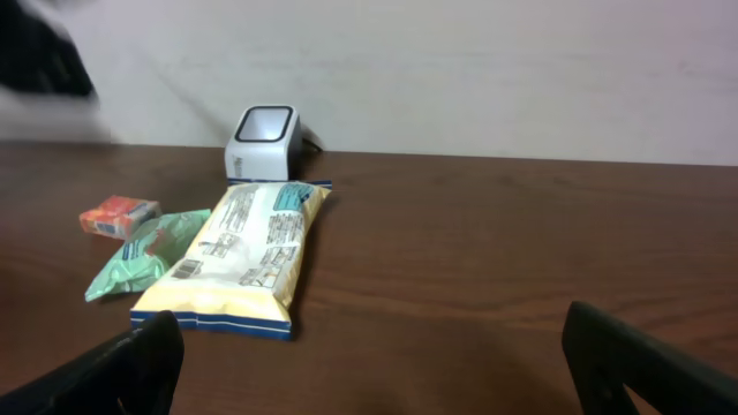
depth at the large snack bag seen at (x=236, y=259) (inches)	13.2
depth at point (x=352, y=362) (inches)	10.9
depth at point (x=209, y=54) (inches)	22.7
